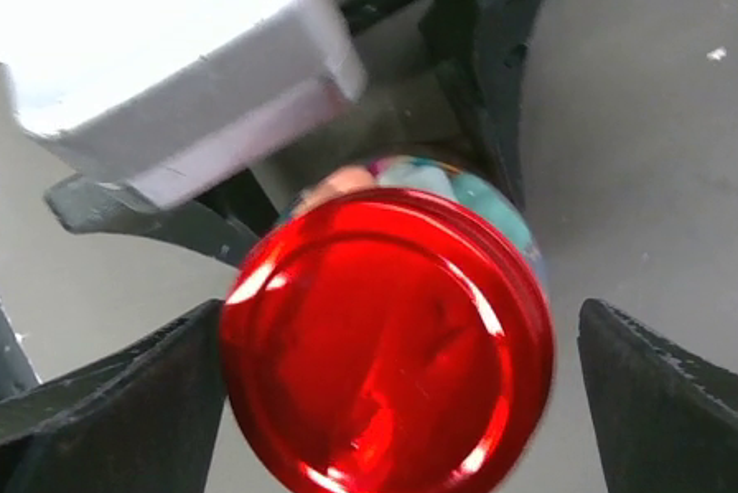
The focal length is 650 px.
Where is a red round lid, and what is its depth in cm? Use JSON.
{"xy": [387, 343], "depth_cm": 11.9}
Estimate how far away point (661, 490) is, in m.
0.100
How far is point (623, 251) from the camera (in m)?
0.249
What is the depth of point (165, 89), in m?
0.079
